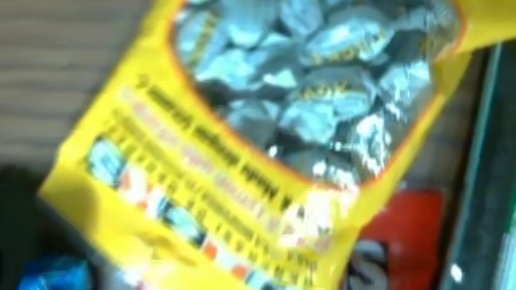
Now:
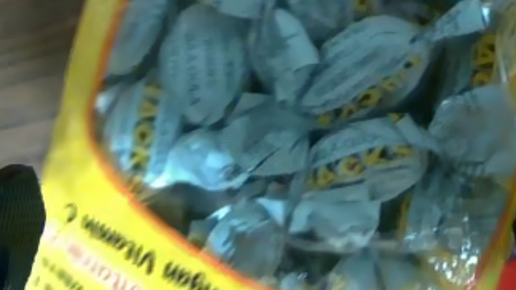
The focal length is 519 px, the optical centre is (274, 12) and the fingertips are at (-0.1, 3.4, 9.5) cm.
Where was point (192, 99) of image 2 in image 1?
[239, 29]
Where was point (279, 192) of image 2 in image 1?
[277, 99]
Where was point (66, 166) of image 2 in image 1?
[145, 52]
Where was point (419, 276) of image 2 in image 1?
[350, 168]
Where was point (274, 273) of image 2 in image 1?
[265, 144]
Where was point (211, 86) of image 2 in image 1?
[253, 24]
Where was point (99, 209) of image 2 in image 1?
[162, 84]
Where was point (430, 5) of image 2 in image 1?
[398, 7]
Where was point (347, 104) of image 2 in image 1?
[334, 53]
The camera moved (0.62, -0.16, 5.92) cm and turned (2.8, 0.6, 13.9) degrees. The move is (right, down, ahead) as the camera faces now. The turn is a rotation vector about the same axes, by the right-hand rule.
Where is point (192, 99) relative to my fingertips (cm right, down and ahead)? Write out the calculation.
In image 1: (239, 29)
Lens distortion: small
Corrected for the turn = (239, 29) rotated by (-2.8, -0.6, -13.9) degrees = (242, 63)
Shift in x = 242 − 192 = 50 px
Pixels from centre = 242 − 274 = -32 px
Depth = (focal length × move right − pixels from centre × move ahead) / shift = (519 × 0.62 − (-32) × 5.92) / 50 = (321.78 − (-189.44)) / 50 = 511.22 / 50 = 10.2 cm
Right of the camera = (x − centre x) × depth / focal length = (192 − 274) × 10.2 / 519 = -1.6 cm
Down from the camera = (y − centre y) × depth / focal length = (99 − 12) × 10.2 / 519 = 1.7 cm
Offset = (right, down, depth) − fingertips = (-1.6, 1.7, 10.2) − (-0.1, 3.4, 9.5) = (-1.5, -1.7, 0.7) cm
Would the fingertips close on that exact spot? maybe
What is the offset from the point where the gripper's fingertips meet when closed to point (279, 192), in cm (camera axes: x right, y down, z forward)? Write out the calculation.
In image 1: (277, 99)
Lens distortion: small
Corrected for the turn = (277, 99) rotated by (-2.8, -0.6, -13.9) degrees = (296, 122)
Shift in y = 122 − 192 = -70 px
Pixels from centre = 122 − 12 = 110 px
Depth = (focal length × move down − pixels from centre × move ahead) / shift = (519 × (-0.16) − 110 × 5.92) / (-70) = (-83.04 − 651.2) / (-70) = -734.24 / (-70) = 10.5 cm
Right of the camera = (x − centre x) × depth / focal length = (279 − 274) × 10.5 / 519 = 0.1 cm
Down from the camera = (y − centre y) × depth / focal length = (192 − 12) × 10.5 / 519 = 3.6 cm
Offset = (right, down, depth) − fingertips = (0.1, 3.6, 10.5) − (-0.1, 3.4, 9.5) = (0.2, 0.2, 1.0) cm
Would the fingertips close on that exact spot? maybe
